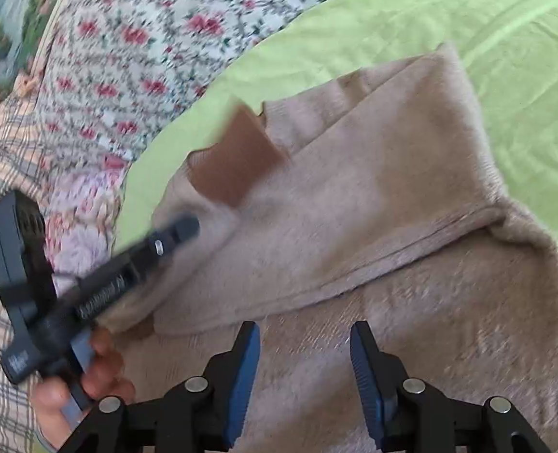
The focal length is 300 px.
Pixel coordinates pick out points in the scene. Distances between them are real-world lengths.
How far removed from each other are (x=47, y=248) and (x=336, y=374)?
27.62 inches

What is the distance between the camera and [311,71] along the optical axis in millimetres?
306

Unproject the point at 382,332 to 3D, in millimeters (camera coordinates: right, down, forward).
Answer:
(52, 53, 138)

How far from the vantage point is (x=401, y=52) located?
22.6 cm

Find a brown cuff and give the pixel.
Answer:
(239, 162)

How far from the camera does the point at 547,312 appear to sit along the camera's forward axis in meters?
0.075

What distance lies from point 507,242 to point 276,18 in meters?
0.408

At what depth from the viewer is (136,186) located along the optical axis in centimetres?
55.6

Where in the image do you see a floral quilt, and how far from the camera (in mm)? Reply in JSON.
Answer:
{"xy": [162, 32], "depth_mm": 360}

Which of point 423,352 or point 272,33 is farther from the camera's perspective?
point 272,33

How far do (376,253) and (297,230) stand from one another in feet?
0.239

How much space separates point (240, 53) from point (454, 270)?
1.406 ft

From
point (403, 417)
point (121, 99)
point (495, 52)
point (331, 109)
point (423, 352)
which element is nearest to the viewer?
point (403, 417)

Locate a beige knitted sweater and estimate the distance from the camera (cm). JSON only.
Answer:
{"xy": [427, 234], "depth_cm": 13.8}

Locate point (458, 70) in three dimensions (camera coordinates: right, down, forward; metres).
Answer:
(0.124, -0.116, 0.163)

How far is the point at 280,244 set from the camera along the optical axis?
224mm

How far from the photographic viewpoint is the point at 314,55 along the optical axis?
309mm

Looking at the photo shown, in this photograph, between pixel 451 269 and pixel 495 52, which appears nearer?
pixel 451 269

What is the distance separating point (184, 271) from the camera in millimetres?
265

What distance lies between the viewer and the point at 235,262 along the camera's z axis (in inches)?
9.77
